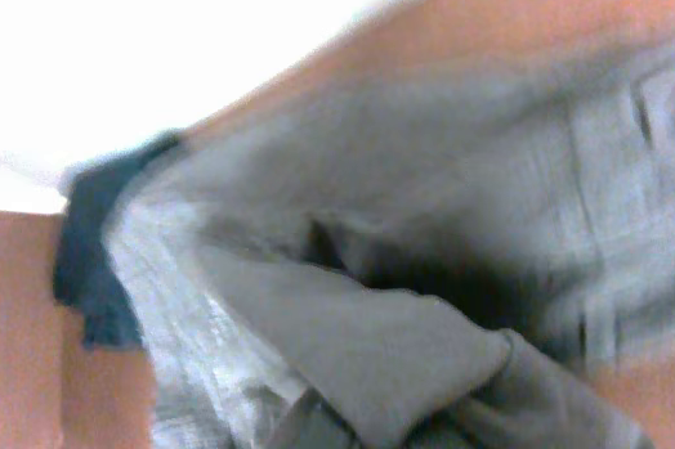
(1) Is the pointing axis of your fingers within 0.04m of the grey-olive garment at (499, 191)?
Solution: no
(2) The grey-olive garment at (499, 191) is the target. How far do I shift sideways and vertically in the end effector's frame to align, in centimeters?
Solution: Go 7.3cm to the right and 2.2cm down.
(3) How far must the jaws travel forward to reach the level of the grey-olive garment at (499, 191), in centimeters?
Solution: 16.9cm from the fingertips.
